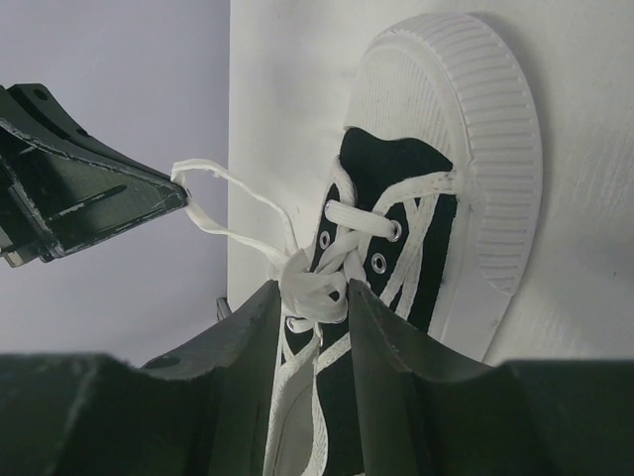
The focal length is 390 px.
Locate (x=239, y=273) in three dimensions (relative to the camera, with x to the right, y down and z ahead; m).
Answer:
(-0.120, 0.046, 0.590)

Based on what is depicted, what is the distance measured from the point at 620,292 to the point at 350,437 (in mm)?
111

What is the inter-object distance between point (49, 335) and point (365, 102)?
2.447 ft

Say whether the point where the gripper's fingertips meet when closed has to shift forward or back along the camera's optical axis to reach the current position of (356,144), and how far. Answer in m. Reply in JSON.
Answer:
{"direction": "forward", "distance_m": 0.027}

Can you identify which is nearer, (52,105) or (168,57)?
(52,105)

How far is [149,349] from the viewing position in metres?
0.777

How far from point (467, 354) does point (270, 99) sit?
1.096 feet

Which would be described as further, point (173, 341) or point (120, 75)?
point (173, 341)

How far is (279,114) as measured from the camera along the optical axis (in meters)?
0.379

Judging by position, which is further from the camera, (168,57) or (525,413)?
(168,57)

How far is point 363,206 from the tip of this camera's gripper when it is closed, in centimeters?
4.3

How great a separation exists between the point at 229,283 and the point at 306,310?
53.5cm

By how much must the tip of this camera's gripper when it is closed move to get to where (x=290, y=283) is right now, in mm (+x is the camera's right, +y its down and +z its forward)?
(-10, -1, 13)

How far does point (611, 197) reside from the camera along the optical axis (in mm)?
117

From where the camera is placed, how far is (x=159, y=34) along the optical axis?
0.566m

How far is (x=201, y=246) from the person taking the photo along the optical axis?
73.5 cm

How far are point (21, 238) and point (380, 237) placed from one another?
0.671ft

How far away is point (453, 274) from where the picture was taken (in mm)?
135

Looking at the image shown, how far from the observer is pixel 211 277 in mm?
772

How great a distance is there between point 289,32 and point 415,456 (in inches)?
14.20

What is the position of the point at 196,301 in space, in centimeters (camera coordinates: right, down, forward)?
(-24.6, 11.9, 78.1)

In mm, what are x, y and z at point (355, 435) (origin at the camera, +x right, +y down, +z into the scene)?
(15, 80, 159)

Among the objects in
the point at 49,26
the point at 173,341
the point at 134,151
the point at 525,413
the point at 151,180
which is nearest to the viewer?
the point at 525,413

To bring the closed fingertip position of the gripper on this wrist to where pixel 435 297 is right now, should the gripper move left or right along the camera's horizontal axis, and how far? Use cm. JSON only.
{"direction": "right", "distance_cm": 4.4}

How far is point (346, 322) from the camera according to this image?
159mm

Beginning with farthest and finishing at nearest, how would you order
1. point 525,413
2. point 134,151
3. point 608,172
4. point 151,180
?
point 134,151
point 151,180
point 608,172
point 525,413

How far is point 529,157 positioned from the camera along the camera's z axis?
12.9 centimetres
